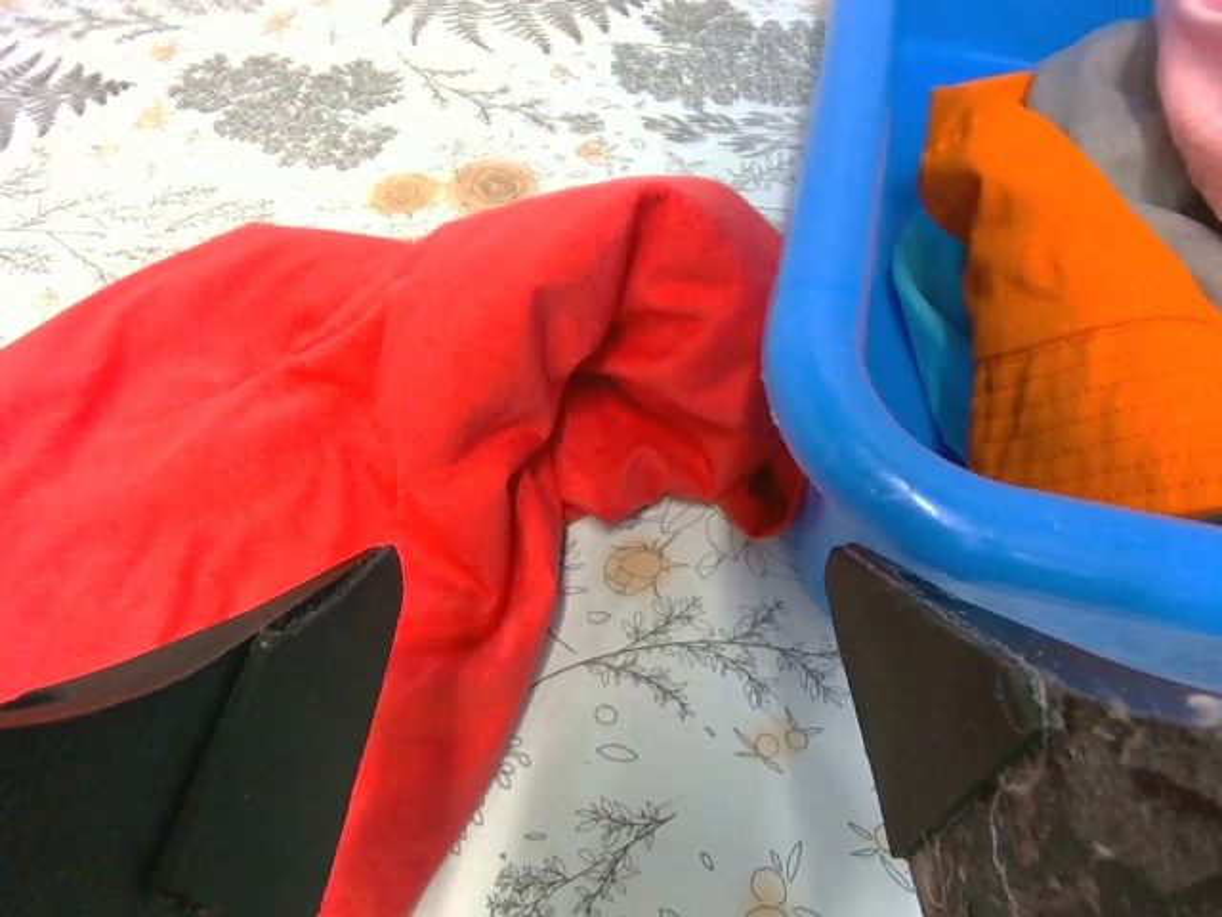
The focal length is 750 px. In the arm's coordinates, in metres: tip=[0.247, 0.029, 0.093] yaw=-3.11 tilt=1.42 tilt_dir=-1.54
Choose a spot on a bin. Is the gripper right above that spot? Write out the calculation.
Bin: at (860, 440)
Going straight down, the gripper lands at: (614, 684)
Gap right in the image ≈ 0.040 m
Gap up in the image ≈ 0.006 m
Image right, in the arm's axes = (cos(yaw), sin(yaw)) = (cos(-3.11), sin(-3.11)) = (-1.000, -0.032)
Image up, in the arm's axes = (-sin(yaw), cos(yaw)) = (0.032, -1.000)
Move = gap right × image right + gap up × image up = 0.040 × (-1.000, -0.032) + 0.006 × (0.032, -1.000) = (-0.040, -0.007) m
Target = tip + move = (0.247, 0.029) + (-0.040, -0.007) = (0.207, 0.022) m
Length of the move = √((-0.040)² + (-0.007)²) = 0.041 m
Lined up (within 0.02 m)? 0.041 ≥ 0.02, so no
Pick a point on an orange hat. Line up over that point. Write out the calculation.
Orange hat: at (1070, 344)
Going straight down, the gripper lands at: (614, 684)
Gap right in the image ≈ 0.118 m
Gap up in the image ≈ 0.065 m
Image right, in the arm's axes = (cos(yaw), sin(yaw)) = (cos(-3.11), sin(-3.11)) = (-1.000, -0.032)
Image up, in the arm's axes = (-sin(yaw), cos(yaw)) = (0.032, -1.000)
Move = gap right × image right + gap up × image up = 0.118 × (-1.000, -0.032) + 0.065 × (0.032, -1.000) = (-0.116, -0.069) m
Target = tip + move = (0.247, 0.029) + (-0.116, -0.069) = (0.131, -0.040) m
Length of the move = √((-0.116)² + (-0.069)²) = 0.135 m
Lined up to begin with (within 0.02 m)? 0.135 ≥ 0.02, so no
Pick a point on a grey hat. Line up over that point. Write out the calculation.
Grey hat: at (1117, 96)
Going straight down, the gripper lands at: (614, 684)
Gap right in the image ≈ 0.165 m
Gap up in the image ≈ 0.169 m
Image right, in the arm's axes = (cos(yaw), sin(yaw)) = (cos(-3.11), sin(-3.11)) = (-1.000, -0.032)
Image up, in the arm's axes = (-sin(yaw), cos(yaw)) = (0.032, -1.000)
Move = gap right × image right + gap up × image up = 0.165 × (-1.000, -0.032) + 0.169 × (0.032, -1.000) = (-0.160, -0.174) m
Target = tip + move = (0.247, 0.029) + (-0.160, -0.174) = (0.087, -0.145) m
Length of the move = √((-0.160)² + (-0.174)²) = 0.236 m
Lined up to begin with (within 0.02 m)? 0.236 ≥ 0.02, so no
